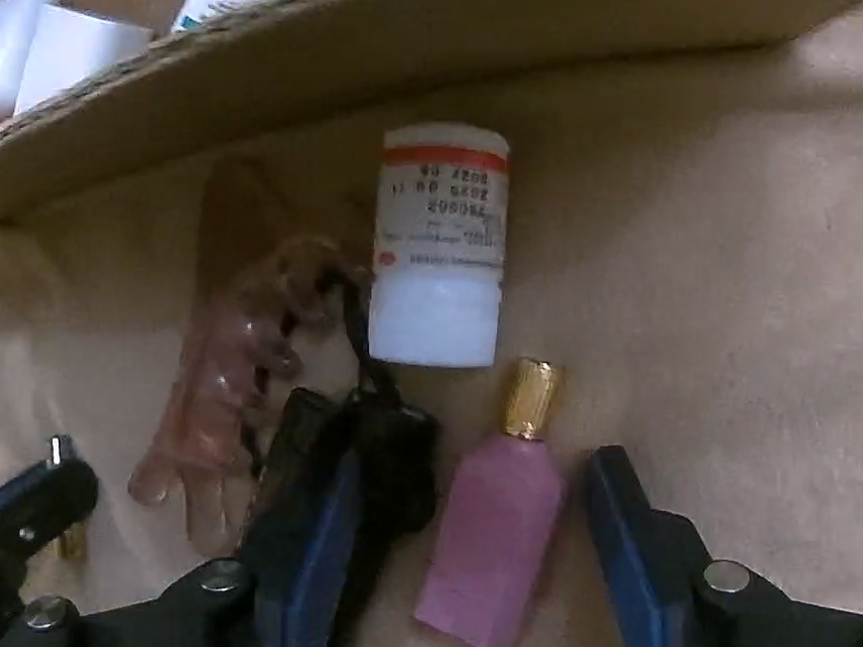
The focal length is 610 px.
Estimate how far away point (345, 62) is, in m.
0.075
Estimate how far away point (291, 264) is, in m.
0.141
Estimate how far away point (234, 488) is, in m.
0.143
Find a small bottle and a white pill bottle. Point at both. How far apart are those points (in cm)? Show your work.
Small bottle: pixel (506, 499), depth: about 11.5 cm
White pill bottle: pixel (444, 173), depth: about 11.5 cm
Difference in the image plane: about 6.4 cm
Depth difference = 11.5 - 11.5 = 0.0 cm
Distance = sqrt(difference in the image plane^2 + depth difference^2) = sqrt(6.4^2 + 0.0^2) = 6.4 cm
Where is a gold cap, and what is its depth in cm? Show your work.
Pixel: (533, 388)
Edge pixels: (521, 436), (541, 361)
Size in the image = sqrt((541 - 521)^2 + (436 - 361)^2) = 78 px
True size: about 1.5 cm
Depth = focal length * true size / size in the image = 610 * 1.5 / 78 = 11.7 cm
